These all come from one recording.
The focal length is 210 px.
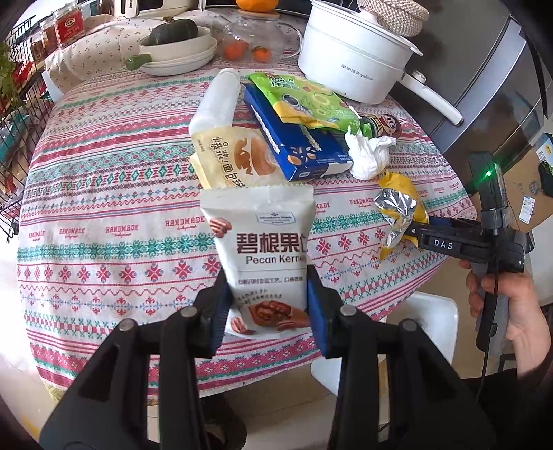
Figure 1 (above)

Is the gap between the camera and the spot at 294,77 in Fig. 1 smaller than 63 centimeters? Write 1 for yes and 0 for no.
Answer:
1
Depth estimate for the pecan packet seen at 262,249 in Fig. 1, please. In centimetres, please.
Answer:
Depth: 10.2 centimeters.
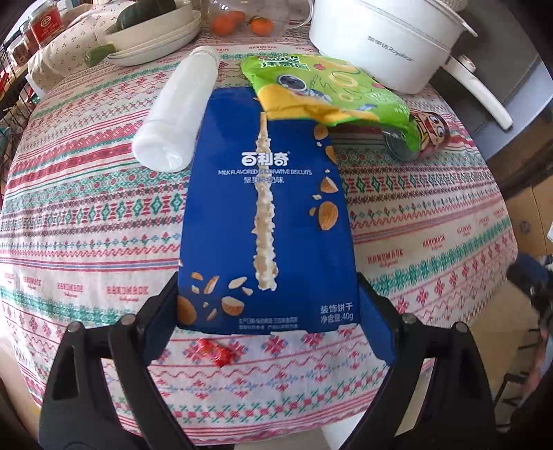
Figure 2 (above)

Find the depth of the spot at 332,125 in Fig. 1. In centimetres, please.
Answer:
It's 23.2 centimeters away.
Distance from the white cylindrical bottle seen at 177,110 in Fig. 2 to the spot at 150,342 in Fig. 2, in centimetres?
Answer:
About 16.0 centimeters, straight-line.
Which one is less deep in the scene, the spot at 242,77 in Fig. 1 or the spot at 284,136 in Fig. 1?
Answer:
The spot at 284,136 in Fig. 1 is nearer.
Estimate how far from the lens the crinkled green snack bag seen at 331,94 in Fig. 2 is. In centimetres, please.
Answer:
Close to 15.2 centimeters.
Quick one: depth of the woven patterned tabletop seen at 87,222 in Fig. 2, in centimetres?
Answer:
I'd say 14.5 centimeters.
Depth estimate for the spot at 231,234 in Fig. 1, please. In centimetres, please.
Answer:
About 10.1 centimeters from the camera.
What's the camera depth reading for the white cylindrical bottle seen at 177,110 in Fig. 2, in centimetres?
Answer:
14.5 centimeters from the camera.
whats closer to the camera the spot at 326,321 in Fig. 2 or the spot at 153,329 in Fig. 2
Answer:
The spot at 153,329 in Fig. 2 is nearer the lens.
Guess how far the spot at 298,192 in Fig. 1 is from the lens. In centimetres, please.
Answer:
It's roughly 10.3 centimeters from the lens.
